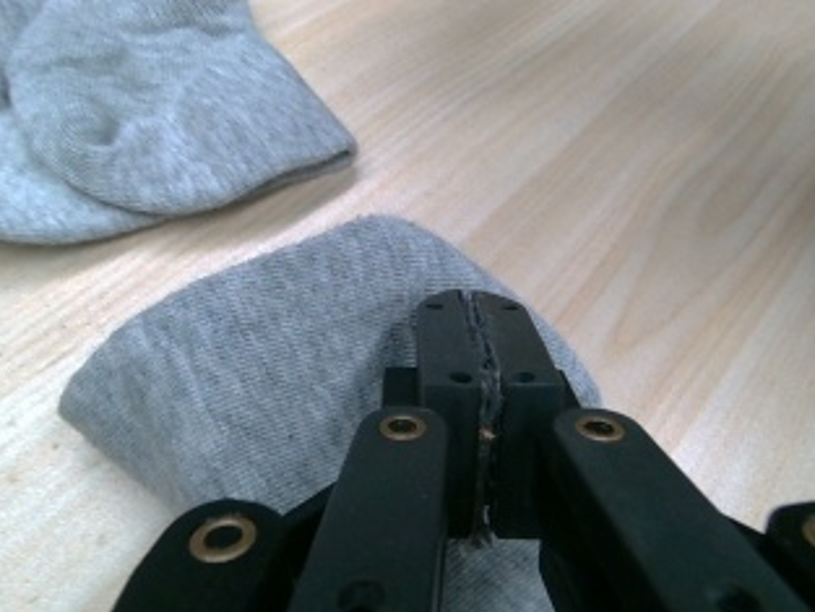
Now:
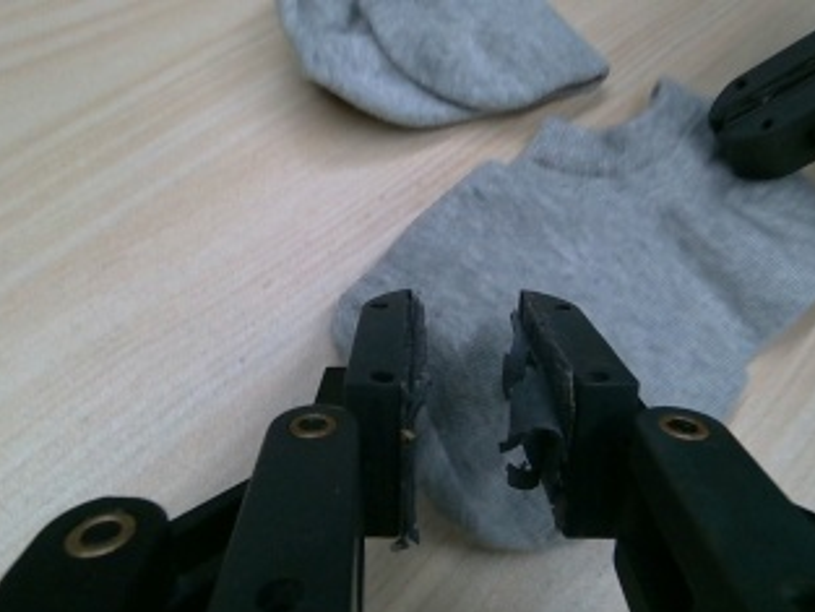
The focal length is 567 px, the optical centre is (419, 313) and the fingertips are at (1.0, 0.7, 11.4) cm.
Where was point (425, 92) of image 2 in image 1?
[80, 195]
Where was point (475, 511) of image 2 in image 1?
out of view
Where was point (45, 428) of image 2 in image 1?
out of view
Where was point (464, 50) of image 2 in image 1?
[152, 130]
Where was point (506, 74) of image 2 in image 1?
[199, 162]
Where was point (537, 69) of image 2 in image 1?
[237, 155]
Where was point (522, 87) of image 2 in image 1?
[216, 180]
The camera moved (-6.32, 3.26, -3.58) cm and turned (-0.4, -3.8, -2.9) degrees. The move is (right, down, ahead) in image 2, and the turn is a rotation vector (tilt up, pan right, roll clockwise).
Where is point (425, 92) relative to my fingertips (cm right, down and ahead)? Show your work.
Match in image 1: (80, 195)
Lens distortion: small
With the camera's turn undone = (80, 195) rotated by (0.4, 3.8, 2.9) degrees = (135, 180)
Shift in x = 135 - 425 = -290 px
Pixels from centre = 135 - 419 = -284 px
Depth = (focal length * move right - pixels from centre * move ahead) / shift = (567 * (-6.32) - (-284) * (-3.58)) / (-290) = (-3583.44 - 1016.72) / (-290) = -4600.16 / (-290) = 15.9 cm
Right of the camera = (x - centre x) * depth / focal length = (425 - 419) * 15.9 / 567 = 0.2 cm
Down from the camera = (y - centre y) * depth / focal length = (92 - 313) * 15.9 / 567 = -6.2 cm
From the fingertips = (right, down, depth) - fingertips = (0.2, -6.2, 15.9) - (1.0, 0.7, 11.4) = (-0.8, -6.9, 4.5) cm
Between the fingers? no
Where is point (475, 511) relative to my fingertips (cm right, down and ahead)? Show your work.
Match in image 1: out of view, so can't triangulate
Estimated depth ≈ 10.2 cm
Right of the camera = (x - centre x) * depth / focal length = (475 - 419) * 10.2 / 567 = 1.0 cm
Down from the camera = (y - centre y) * depth / focal length = (511 - 313) * 10.2 / 567 = 3.6 cm
From the fingertips = (right, down, depth) - fingertips = (1.0, 3.6, 10.2) - (1.0, 0.7, 11.4) = (0.0, 2.9, -1.2) cm
Between the fingers? no
